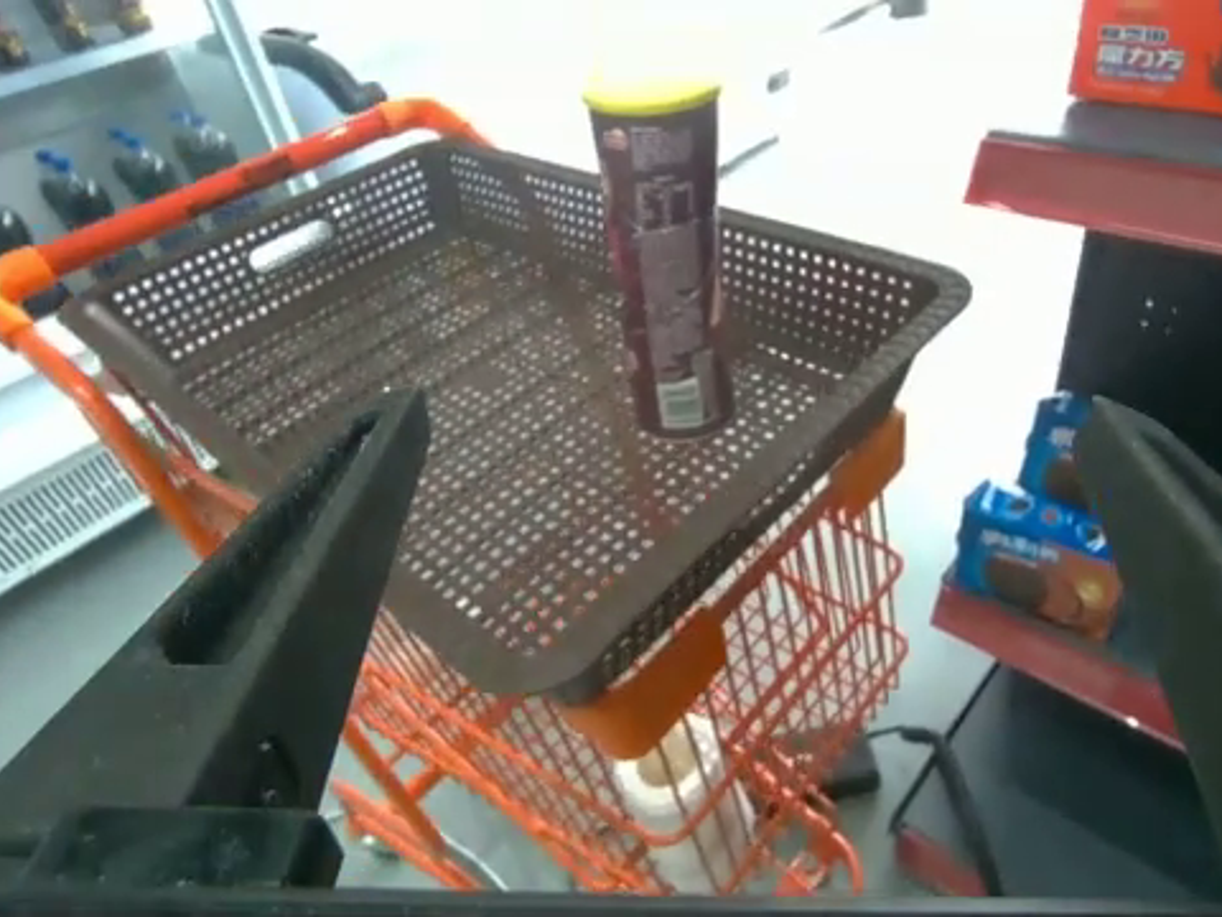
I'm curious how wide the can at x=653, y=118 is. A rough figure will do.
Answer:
2 inches
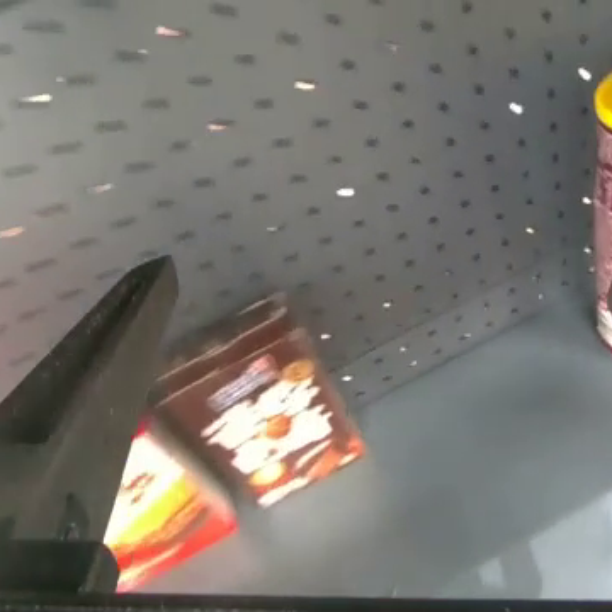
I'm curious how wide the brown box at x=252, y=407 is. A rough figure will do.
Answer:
4 inches
